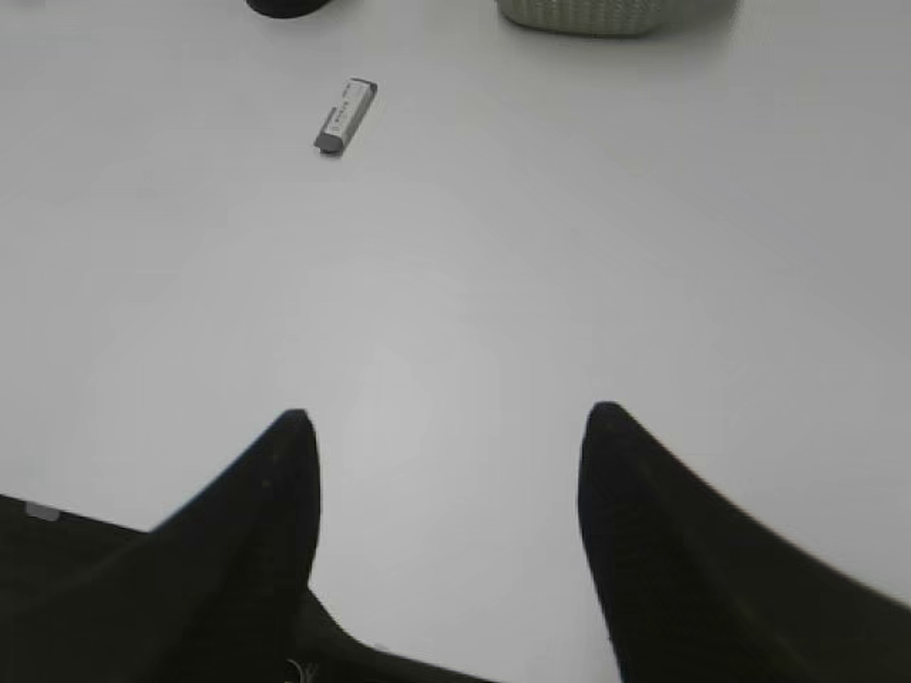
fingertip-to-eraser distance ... 0.369 m.
